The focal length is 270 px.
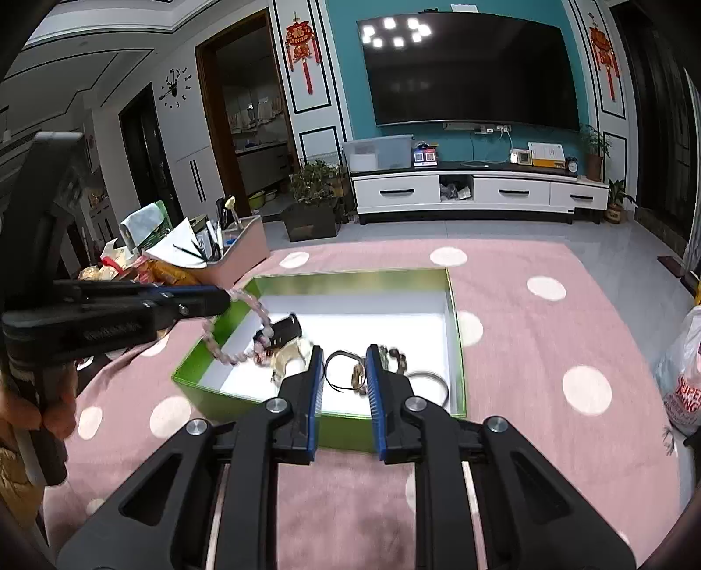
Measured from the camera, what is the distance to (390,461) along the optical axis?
0.203 ft

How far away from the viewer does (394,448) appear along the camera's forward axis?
0.199ft

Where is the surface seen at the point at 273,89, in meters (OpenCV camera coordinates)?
(-1.118, -2.975, 3.218)

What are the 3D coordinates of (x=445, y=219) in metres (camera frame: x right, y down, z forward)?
(0.716, -0.476, 1.826)

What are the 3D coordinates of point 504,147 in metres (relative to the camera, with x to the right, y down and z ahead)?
(1.201, -1.046, 1.605)

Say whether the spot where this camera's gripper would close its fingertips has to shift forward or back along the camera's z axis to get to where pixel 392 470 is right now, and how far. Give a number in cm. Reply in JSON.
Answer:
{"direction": "forward", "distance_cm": 6.2}

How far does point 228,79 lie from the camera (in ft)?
9.713

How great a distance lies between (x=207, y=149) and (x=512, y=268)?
286.0 cm

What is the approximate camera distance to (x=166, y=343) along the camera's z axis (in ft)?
1.319

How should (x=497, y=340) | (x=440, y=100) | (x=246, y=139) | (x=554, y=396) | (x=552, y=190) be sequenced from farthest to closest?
(x=246, y=139) → (x=440, y=100) → (x=552, y=190) → (x=497, y=340) → (x=554, y=396)

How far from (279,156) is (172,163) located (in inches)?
63.61

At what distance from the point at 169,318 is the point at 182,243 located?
524 millimetres

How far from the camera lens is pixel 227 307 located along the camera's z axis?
173 millimetres

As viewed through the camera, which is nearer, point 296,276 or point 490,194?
point 296,276

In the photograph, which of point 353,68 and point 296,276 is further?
point 353,68

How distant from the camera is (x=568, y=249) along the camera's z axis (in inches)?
16.95

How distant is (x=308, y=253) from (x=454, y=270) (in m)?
0.322

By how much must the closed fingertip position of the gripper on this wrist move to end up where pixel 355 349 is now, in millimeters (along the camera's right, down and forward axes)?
(11, 44, 199)

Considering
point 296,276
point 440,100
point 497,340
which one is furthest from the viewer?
point 440,100

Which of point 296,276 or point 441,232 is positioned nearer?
point 296,276

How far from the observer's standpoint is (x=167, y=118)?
211.0 centimetres

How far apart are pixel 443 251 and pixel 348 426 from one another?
0.416m

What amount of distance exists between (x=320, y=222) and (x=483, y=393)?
1750 mm

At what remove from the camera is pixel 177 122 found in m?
2.120

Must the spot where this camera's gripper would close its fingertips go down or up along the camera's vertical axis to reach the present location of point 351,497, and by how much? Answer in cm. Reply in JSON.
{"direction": "down", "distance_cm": 14.1}

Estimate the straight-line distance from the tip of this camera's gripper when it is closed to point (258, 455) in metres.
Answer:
0.078

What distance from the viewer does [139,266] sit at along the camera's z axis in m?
0.436
